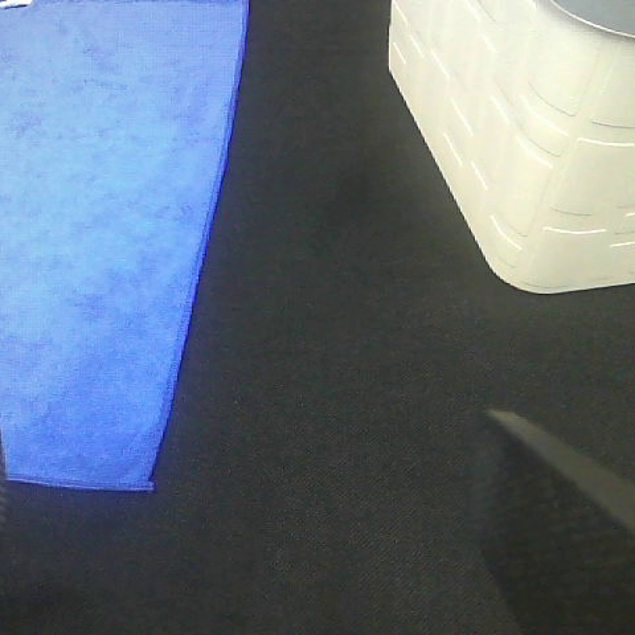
[INFO] the box near (541, 132) left-right relation to gripper: right
[INFO] remaining end effector advance to the box near (541, 132): 23 centimetres
[INFO] Fingers up or down in cam image for the box near (541, 132): up
